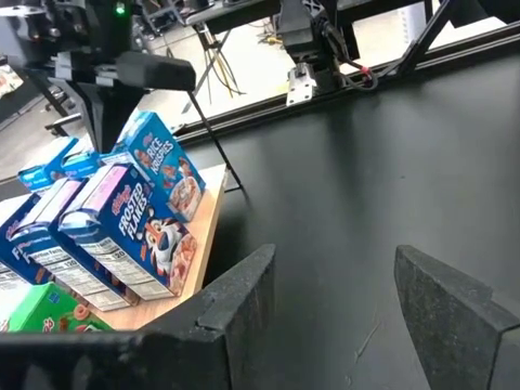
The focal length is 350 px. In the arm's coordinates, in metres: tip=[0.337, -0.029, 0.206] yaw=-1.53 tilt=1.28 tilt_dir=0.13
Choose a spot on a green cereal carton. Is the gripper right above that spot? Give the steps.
Green cereal carton: pixel (36, 308)
Going straight down, the gripper lands: below the image
Offset right in the image: about -0.193 m
Offset up in the image: about 0.051 m
Image right, in the arm's axes = (cos(yaw), sin(yaw)) = (cos(-1.53), sin(-1.53)) = (0.041, -0.999)
Image up, in the arm's axes = (-sin(yaw), cos(yaw)) = (0.999, 0.041)
Move = offset right * image right + offset up * image up = -0.193 * (0.041, -0.999) + 0.051 * (0.999, 0.041) = (0.043, 0.195) m
Goal = tip + move = (0.337, -0.029) + (0.043, 0.195) = (0.380, 0.166) m
Length of the move = sqrt(0.043^2 + 0.195^2) = 0.200 m
Lined up (within 0.02 m)? 0.200 >= 0.02, so no
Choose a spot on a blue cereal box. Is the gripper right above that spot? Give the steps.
Blue cereal box: pixel (120, 222)
Going straight down, the gripper lands: below the image
Offset right in the image: about -0.187 m
Offset up in the image: about 0.142 m
Image right, in the arm's axes = (cos(yaw), sin(yaw)) = (cos(-1.53), sin(-1.53)) = (0.041, -0.999)
Image up, in the arm's axes = (-sin(yaw), cos(yaw)) = (0.999, 0.041)
Move = offset right * image right + offset up * image up = -0.187 * (0.041, -0.999) + 0.142 * (0.999, 0.041) = (0.134, 0.193) m
Goal = tip + move = (0.337, -0.029) + (0.134, 0.193) = (0.471, 0.164) m
Length of the move = sqrt(0.134^2 + 0.193^2) = 0.235 m
Lined up (within 0.02 m)? 0.235 >= 0.02, so no
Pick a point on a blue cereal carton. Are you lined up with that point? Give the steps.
Blue cereal carton: pixel (146, 147)
Going straight down, the gripper lands: below the image
Offset right in the image: about -0.203 m
Offset up in the image: about 0.257 m
Image right, in the arm's axes = (cos(yaw), sin(yaw)) = (cos(-1.53), sin(-1.53)) = (0.041, -0.999)
Image up, in the arm's axes = (-sin(yaw), cos(yaw)) = (0.999, 0.041)
Move = offset right * image right + offset up * image up = -0.203 * (0.041, -0.999) + 0.257 * (0.999, 0.041) = (0.248, 0.213) m
Goal = tip + move = (0.337, -0.029) + (0.248, 0.213) = (0.585, 0.184) m
Length of the move = sqrt(0.248^2 + 0.213^2) = 0.327 m
Lined up (within 0.02 m)? 0.327 >= 0.02, so no
